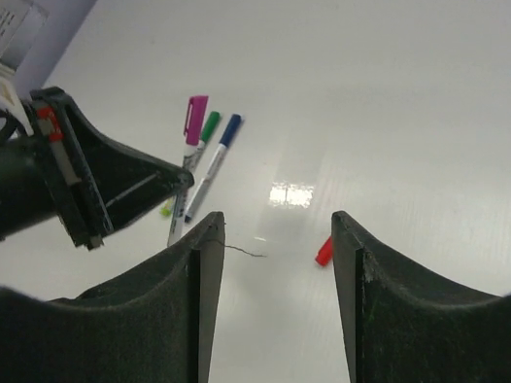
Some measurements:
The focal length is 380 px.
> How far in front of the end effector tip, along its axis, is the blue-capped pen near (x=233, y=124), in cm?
approx. 25.6 centimeters
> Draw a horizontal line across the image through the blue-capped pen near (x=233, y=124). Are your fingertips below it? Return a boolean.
true
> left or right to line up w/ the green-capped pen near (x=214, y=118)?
left
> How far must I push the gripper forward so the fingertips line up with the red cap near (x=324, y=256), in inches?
approx. 3.1 inches
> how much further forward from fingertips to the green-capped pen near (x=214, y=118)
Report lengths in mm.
approx. 276 millimeters
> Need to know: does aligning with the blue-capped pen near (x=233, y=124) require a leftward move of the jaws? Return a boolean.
true
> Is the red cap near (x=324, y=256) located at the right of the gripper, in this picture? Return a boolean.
true
